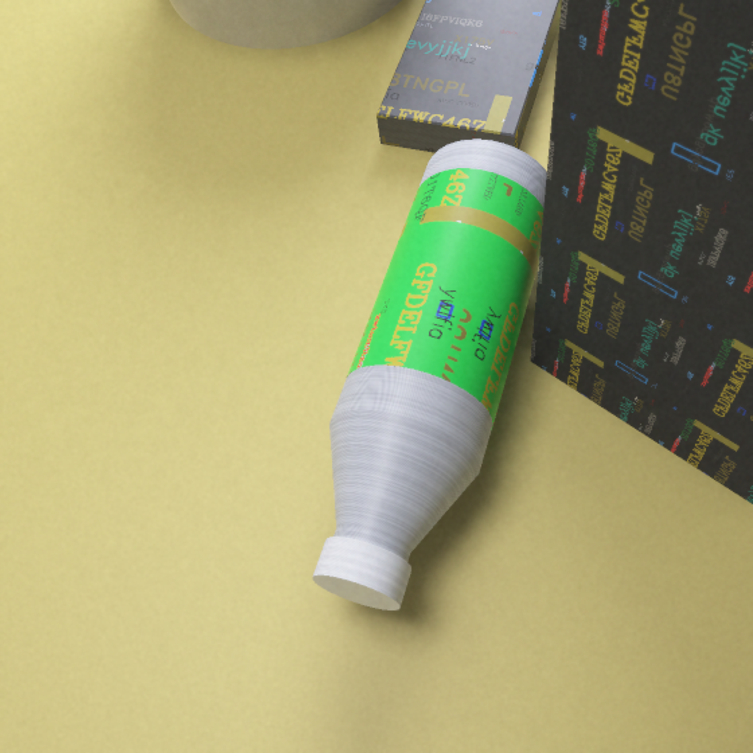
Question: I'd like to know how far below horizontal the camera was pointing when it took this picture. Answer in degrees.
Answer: about 60°

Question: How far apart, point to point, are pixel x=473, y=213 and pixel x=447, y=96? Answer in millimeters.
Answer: about 104 mm

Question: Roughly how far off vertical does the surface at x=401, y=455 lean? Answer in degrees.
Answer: about 64°

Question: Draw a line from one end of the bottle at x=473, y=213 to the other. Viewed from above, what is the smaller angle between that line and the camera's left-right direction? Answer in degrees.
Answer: about 72°

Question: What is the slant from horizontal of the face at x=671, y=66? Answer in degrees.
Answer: about 90°

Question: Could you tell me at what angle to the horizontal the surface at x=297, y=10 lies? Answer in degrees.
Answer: about 81°

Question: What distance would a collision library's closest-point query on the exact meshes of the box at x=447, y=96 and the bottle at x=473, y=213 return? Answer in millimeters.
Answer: about 38 mm

